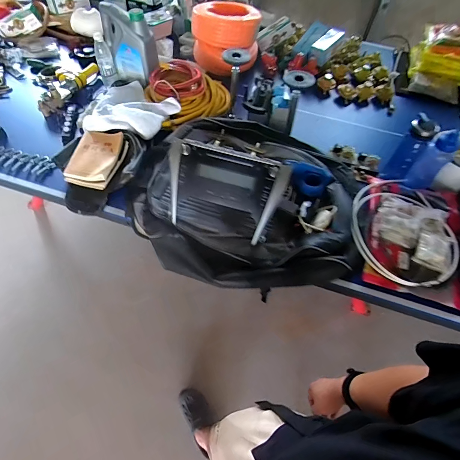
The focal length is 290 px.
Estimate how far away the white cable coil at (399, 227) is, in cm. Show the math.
Edge pixels: (351, 231), (458, 231)
Real size ≈ 33.0 cm
Size in pixels = 458 - 351 = 107 px
Depth = focal length × real size / size in pixels = 290 × 33.0 / 107 = 89.4 cm
